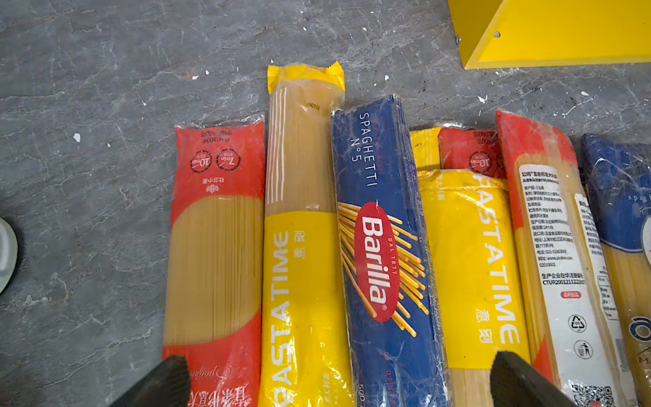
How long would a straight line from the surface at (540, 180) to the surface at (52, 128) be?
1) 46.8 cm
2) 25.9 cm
1) 46.8 cm
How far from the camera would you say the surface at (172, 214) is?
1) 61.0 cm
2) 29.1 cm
2) 29.1 cm
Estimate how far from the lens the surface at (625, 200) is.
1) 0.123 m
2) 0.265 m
2) 0.265 m
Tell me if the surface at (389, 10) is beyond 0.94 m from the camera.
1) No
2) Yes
1) No
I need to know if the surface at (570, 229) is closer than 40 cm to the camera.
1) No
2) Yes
2) Yes
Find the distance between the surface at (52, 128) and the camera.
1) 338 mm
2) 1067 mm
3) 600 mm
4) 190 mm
1) 338 mm
